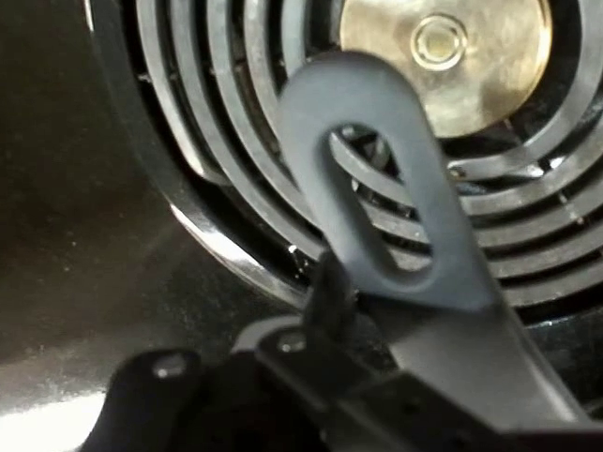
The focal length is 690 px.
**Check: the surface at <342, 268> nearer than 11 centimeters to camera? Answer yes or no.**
No

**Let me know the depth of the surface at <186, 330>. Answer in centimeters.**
29.3 centimeters

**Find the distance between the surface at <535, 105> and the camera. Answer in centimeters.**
20.2 centimeters

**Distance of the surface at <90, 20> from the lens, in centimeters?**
24.1 centimeters

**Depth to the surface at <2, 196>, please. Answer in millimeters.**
288 millimeters

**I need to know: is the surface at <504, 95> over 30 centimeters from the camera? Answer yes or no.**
No

